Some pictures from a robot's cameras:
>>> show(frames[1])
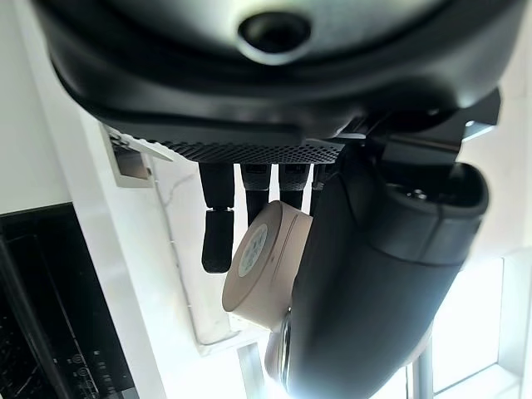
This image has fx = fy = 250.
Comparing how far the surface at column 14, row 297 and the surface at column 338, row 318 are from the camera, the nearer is the surface at column 338, row 318.
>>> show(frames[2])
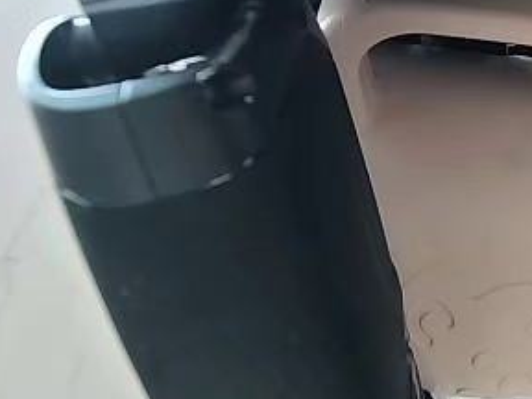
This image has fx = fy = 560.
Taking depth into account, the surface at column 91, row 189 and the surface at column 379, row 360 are 1.5 inches apart.
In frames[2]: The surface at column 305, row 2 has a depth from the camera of 2.3 inches.
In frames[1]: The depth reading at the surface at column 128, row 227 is 14.8 inches.
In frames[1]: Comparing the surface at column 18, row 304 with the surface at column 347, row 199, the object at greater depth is the surface at column 18, row 304.
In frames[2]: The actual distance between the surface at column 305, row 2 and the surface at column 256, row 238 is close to 1.0 inches.
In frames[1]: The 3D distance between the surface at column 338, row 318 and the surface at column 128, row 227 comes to 15.4 inches.
